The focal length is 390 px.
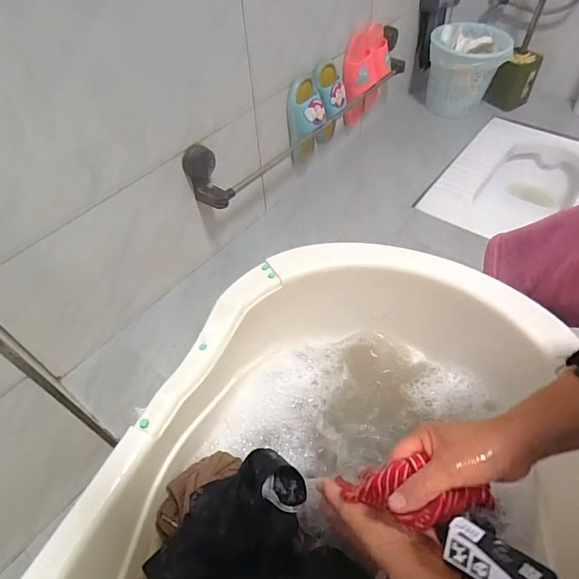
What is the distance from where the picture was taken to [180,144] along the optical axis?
70.6cm

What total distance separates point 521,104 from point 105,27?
1.30m

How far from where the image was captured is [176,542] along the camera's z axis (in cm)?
42.7

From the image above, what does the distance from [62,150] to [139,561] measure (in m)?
0.53

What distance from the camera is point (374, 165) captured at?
111.5 cm

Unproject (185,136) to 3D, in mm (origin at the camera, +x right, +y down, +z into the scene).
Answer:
(-187, -274, 704)

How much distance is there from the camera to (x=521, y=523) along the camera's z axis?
46.3 cm

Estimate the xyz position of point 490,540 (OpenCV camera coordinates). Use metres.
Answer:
(0.150, 0.187, 0.293)

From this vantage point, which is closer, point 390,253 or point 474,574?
point 474,574

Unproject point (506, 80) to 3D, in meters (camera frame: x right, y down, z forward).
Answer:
(0.668, -0.643, 1.209)

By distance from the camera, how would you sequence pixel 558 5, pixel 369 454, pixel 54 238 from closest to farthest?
1. pixel 369 454
2. pixel 54 238
3. pixel 558 5

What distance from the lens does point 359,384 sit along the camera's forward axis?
2.038 feet

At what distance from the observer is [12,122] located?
0.49 meters

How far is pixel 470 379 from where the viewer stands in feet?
2.01

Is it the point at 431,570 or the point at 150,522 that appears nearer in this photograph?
the point at 431,570

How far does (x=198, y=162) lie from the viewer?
0.72 meters

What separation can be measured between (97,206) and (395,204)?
721 mm

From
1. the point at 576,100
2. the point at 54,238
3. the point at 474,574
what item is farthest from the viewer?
the point at 576,100

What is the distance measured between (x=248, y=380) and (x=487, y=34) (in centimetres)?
126.1

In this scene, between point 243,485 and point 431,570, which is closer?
point 431,570

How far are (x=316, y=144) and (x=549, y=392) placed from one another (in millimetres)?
865

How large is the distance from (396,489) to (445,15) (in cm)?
144.3

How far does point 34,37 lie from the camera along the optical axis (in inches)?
18.51
